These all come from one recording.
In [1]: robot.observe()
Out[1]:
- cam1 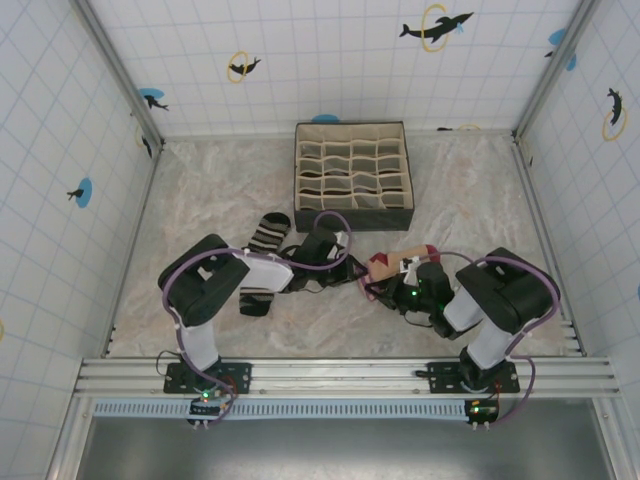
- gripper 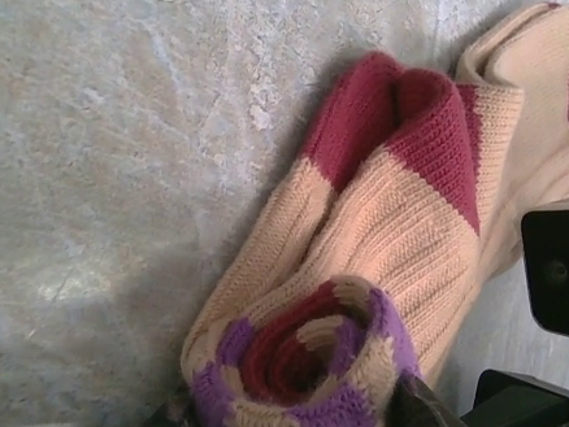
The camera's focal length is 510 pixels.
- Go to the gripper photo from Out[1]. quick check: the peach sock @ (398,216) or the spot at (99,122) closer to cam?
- The spot at (99,122)
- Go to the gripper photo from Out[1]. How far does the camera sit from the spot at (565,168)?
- 0.208 meters
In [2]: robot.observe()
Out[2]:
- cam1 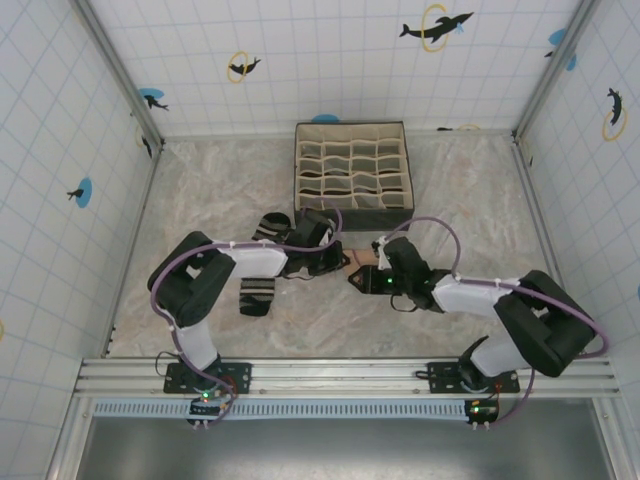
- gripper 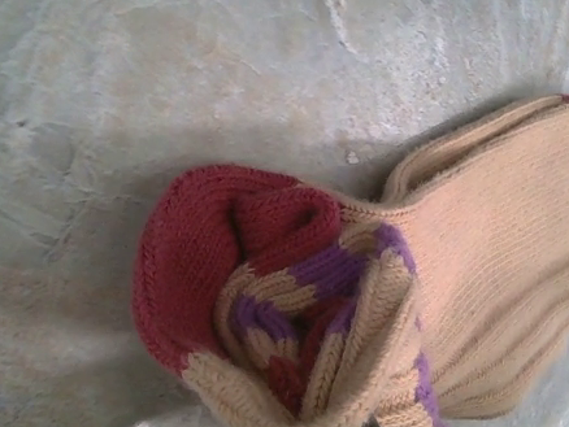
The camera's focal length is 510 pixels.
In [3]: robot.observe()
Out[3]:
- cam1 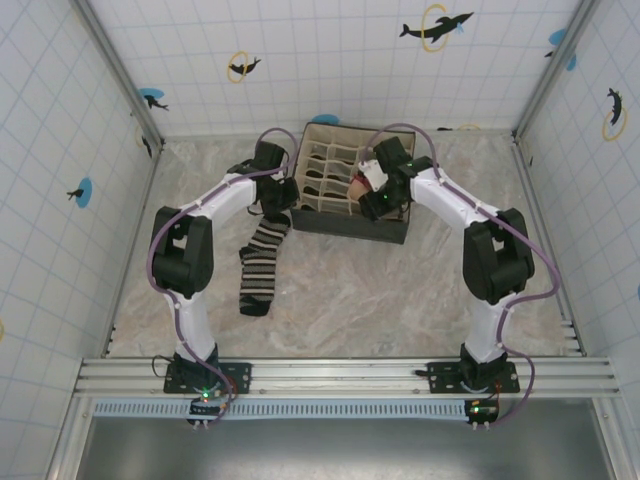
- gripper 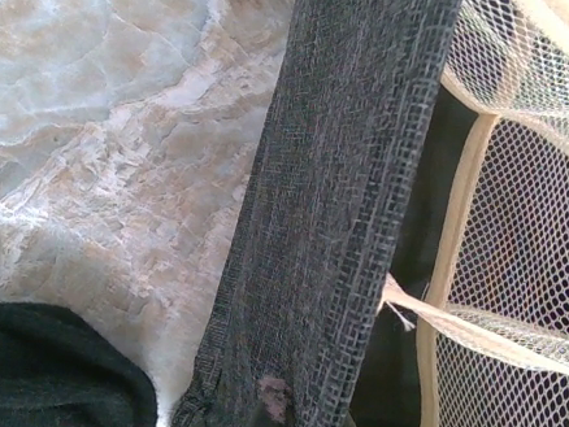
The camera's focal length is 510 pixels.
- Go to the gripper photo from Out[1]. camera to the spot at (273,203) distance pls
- 0.107 meters
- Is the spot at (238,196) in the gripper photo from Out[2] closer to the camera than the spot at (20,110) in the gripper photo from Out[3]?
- Yes
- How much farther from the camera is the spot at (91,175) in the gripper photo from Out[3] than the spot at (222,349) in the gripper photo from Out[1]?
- 0.055 meters
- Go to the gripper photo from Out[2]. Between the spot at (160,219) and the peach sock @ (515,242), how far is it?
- 0.110 meters
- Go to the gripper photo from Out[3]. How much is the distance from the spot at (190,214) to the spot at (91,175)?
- 0.030 meters
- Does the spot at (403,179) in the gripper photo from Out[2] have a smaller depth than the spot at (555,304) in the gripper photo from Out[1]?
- Yes
